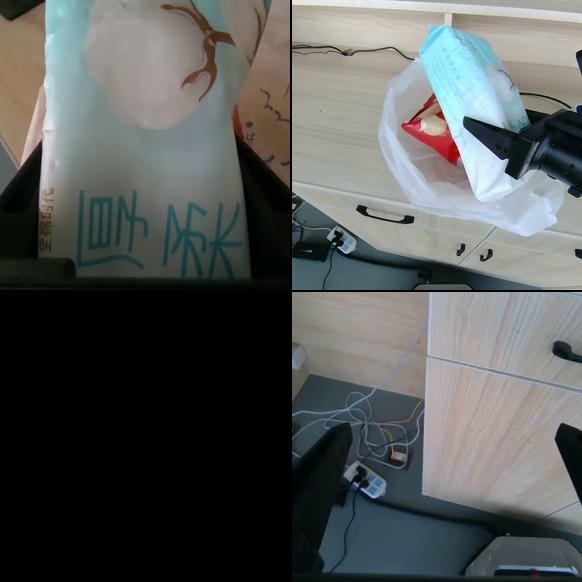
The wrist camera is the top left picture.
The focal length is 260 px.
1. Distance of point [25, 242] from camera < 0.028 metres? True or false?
false
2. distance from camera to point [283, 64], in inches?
9.3 inches
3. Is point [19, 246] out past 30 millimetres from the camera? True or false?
true
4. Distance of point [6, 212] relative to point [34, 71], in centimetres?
49.4 centimetres
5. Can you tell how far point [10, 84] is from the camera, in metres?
0.498 metres
